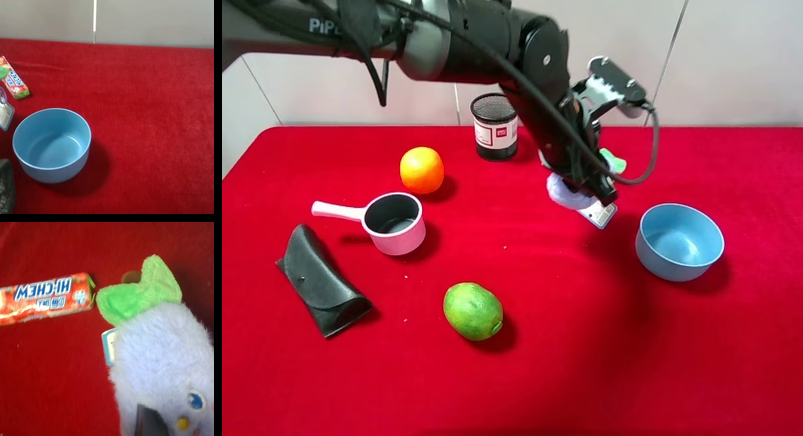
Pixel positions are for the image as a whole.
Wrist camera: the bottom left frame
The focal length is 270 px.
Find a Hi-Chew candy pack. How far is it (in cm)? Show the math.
Position in the image: (20, 301)
Endpoints: (18, 285), (25, 321)
Size in pixels = √((25 − 18)² + (321 − 285)²) = 37 px
Real size ≈ 3.2 cm
Depth = focal length × real size ÷ size in pixels = 270 × 3.2 ÷ 37 = 23.4 cm
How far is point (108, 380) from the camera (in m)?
0.23
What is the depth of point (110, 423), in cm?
22.6
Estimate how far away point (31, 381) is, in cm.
23.7
